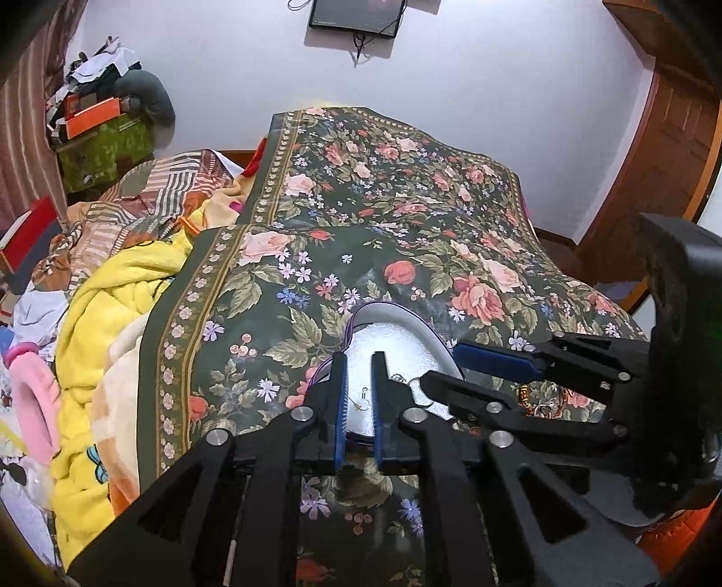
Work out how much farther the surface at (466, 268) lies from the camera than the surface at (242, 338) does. About 88 mm
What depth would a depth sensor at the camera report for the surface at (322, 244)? About 254 mm
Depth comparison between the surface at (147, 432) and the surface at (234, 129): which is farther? The surface at (234, 129)
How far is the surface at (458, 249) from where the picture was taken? About 283 mm
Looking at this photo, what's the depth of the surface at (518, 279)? About 284 mm
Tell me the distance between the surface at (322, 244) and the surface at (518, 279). About 221 mm
